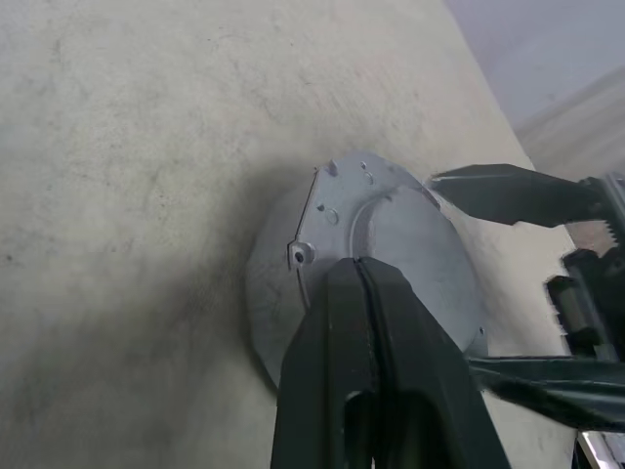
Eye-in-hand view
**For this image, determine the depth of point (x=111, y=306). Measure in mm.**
90 mm.

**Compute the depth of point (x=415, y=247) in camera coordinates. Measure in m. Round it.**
Looks like 0.13 m.

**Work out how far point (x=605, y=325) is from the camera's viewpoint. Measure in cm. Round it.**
It's roughly 13 cm from the lens.

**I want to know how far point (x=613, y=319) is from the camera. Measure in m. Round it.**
It's 0.13 m away.

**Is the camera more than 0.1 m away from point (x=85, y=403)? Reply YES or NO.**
NO.

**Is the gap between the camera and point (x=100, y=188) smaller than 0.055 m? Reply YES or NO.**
NO.

